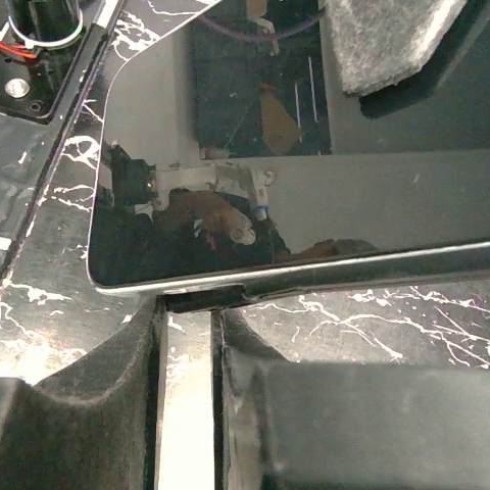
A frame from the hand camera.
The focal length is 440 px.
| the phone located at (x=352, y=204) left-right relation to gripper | right |
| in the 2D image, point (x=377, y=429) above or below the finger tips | below |
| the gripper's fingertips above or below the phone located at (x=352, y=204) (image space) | below |
